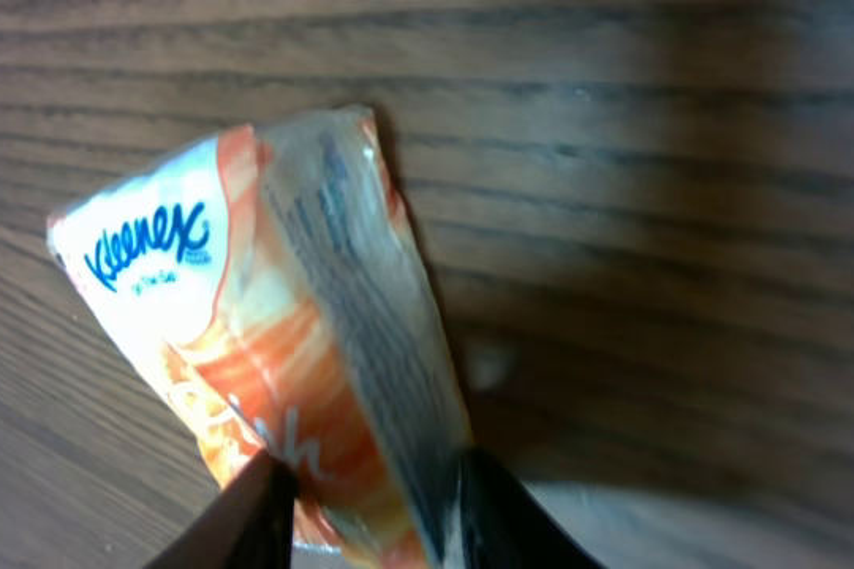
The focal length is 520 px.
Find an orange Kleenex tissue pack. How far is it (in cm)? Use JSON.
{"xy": [239, 258], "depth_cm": 7.2}
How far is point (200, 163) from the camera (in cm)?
7.2
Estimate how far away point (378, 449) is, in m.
0.079
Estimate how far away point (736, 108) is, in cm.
6.3
